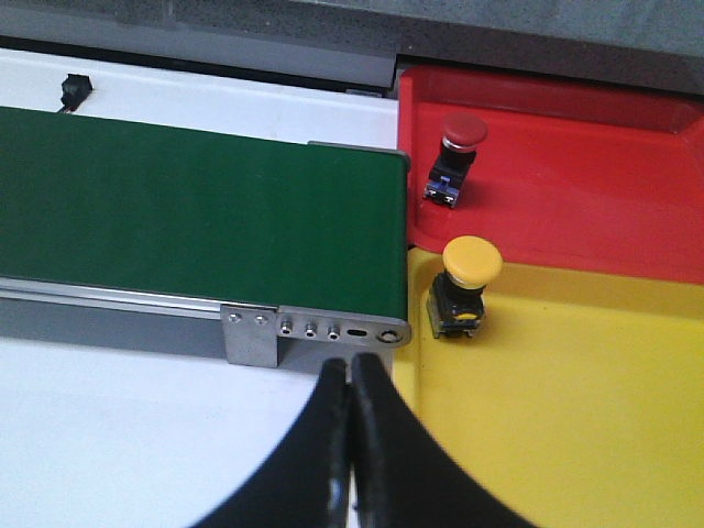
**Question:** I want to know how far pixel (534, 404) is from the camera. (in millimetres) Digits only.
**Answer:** 366

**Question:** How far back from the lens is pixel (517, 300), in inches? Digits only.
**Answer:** 16.6

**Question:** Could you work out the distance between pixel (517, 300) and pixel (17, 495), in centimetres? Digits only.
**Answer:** 35.0

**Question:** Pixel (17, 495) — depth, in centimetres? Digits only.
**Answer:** 30.3

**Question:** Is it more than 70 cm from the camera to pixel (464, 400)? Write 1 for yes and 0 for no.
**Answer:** 0

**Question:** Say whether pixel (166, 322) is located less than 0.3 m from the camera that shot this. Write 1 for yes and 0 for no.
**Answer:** 0

